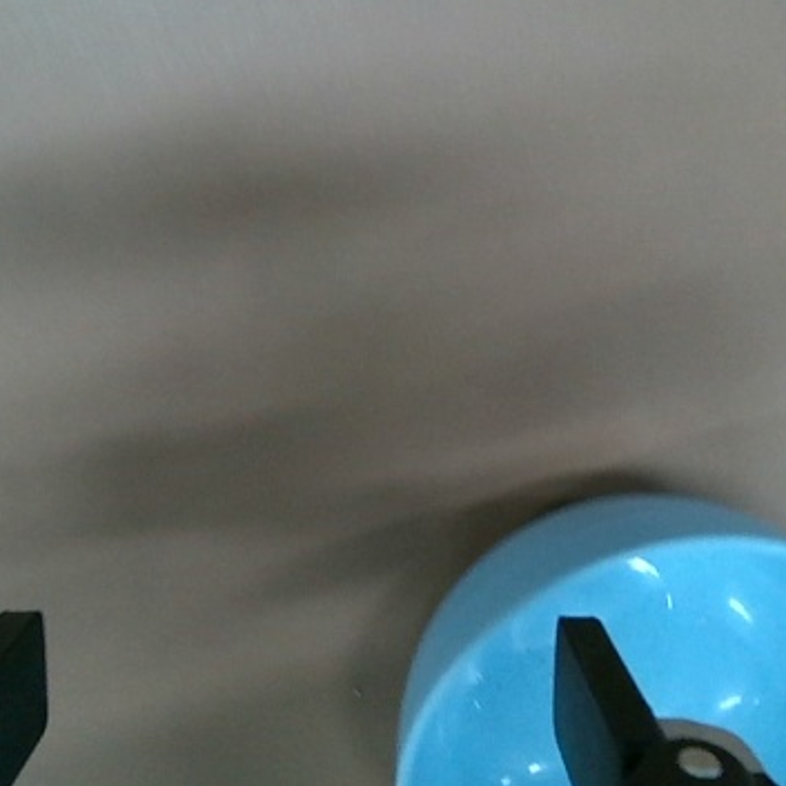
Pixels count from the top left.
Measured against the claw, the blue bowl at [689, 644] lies right.
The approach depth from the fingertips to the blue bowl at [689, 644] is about 4 inches.
